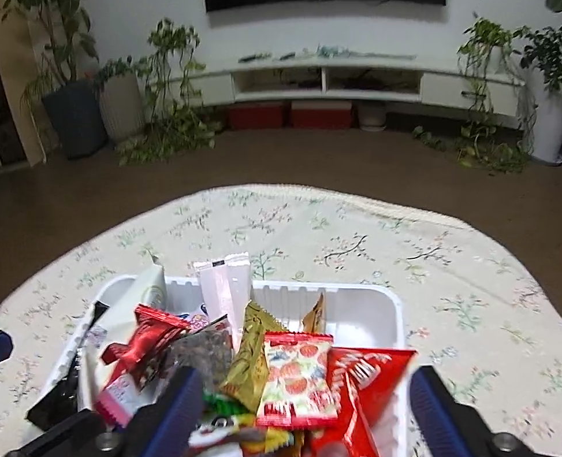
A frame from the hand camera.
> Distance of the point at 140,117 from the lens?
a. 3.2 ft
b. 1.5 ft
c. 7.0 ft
c
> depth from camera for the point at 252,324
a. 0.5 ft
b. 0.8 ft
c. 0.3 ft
b
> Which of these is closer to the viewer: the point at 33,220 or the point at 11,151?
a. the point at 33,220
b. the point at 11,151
a
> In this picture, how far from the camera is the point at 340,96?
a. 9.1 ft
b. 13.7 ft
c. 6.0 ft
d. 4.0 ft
c
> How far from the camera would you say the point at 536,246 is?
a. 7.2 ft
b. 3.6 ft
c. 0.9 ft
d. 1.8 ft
b
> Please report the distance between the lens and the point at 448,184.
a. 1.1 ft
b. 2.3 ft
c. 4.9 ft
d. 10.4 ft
c
